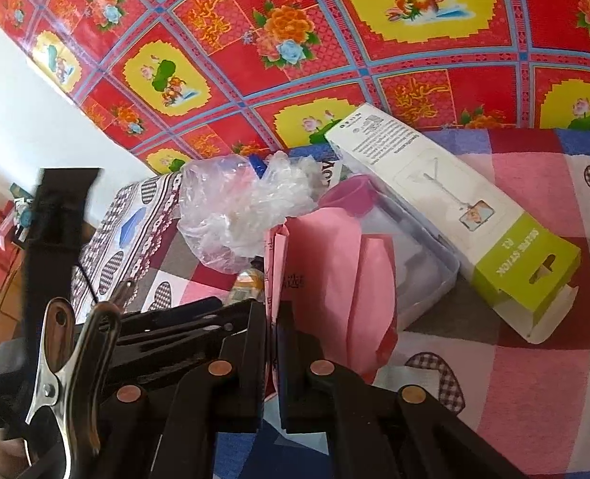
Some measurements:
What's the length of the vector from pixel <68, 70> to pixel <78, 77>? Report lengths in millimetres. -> Roughly 23 mm
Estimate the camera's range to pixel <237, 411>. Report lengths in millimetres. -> Roughly 66 mm
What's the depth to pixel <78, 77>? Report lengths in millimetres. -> Roughly 292 mm
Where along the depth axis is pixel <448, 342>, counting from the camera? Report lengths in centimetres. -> Roughly 16.0 cm
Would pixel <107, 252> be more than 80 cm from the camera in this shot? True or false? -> False
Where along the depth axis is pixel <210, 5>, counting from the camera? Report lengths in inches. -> Roughly 7.6 in
